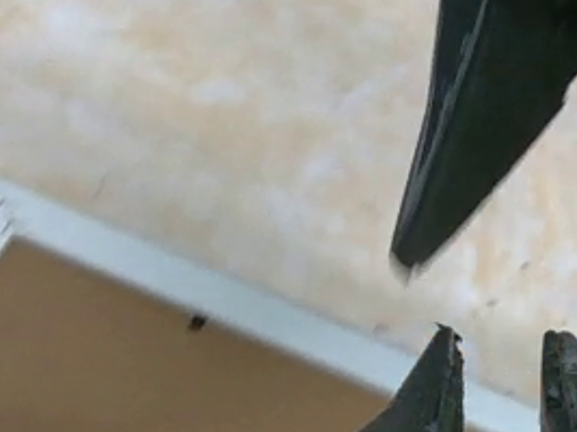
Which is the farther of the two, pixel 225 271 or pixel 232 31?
pixel 232 31

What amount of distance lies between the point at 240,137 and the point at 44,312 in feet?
0.412

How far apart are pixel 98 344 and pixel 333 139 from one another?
0.153m

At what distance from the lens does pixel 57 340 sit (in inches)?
13.88

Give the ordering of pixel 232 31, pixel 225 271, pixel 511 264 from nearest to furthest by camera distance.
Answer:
1. pixel 225 271
2. pixel 511 264
3. pixel 232 31

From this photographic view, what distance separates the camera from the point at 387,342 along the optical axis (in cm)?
40.1

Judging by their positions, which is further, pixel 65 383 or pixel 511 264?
pixel 511 264

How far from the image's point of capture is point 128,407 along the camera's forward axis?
345 millimetres

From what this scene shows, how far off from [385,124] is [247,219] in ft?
0.297

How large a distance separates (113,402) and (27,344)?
0.036 meters

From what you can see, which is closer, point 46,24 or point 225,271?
point 225,271

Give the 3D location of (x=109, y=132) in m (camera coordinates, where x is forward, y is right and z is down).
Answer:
(0.425, -0.073, -0.035)

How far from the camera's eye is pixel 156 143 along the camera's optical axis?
428 millimetres

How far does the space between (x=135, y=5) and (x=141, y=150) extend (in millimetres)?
81

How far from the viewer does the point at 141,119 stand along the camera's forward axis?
17.03 inches

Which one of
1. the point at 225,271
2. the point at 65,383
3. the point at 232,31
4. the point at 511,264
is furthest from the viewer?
the point at 232,31

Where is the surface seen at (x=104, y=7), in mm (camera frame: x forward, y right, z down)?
(460, -81, -95)

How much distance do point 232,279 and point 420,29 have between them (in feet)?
0.650

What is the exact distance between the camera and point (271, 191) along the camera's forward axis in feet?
1.405

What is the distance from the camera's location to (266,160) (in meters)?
0.436

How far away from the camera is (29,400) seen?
34.0 centimetres

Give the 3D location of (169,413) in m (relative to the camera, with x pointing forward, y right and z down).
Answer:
(0.347, -0.040, 0.070)

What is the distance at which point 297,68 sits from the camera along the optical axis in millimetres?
467
